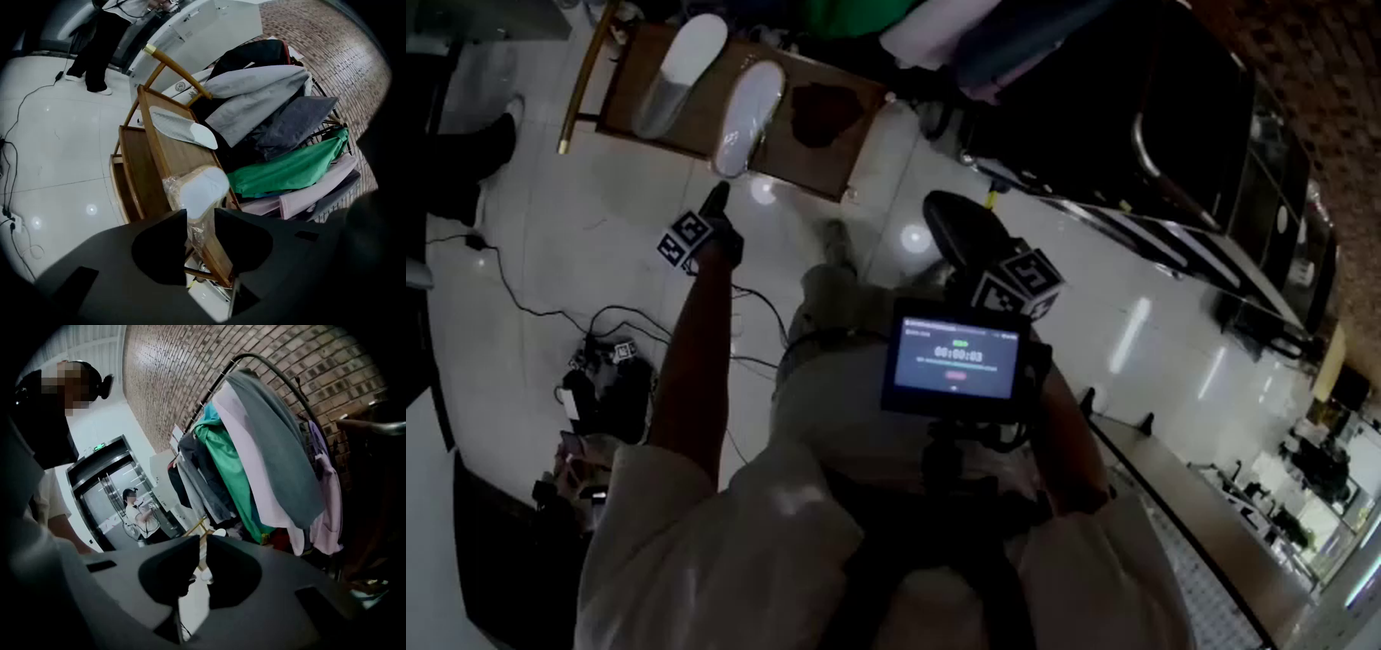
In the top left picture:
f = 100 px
Input: Depth of point 245,97 from the viewer?
Output: 41.7 cm
Input: Length of the straight line joining point 281,172 and point 233,174?
Output: 23.0 cm
Input: Which is at a greater distance from the camera, point 261,99 or point 281,172?
Output: Point 261,99
Input: What is the distance between point 261,99 and point 144,162, measured point to point?
Output: 65.7 cm
Input: I'm wondering how far point 217,83 is from point 245,97.
Output: 16.0 cm
Input: what depth is point 217,83 at
Output: 39.9 cm
Input: Measure how much further back point 233,174 is relative to point 144,162.
Output: 7.6 cm
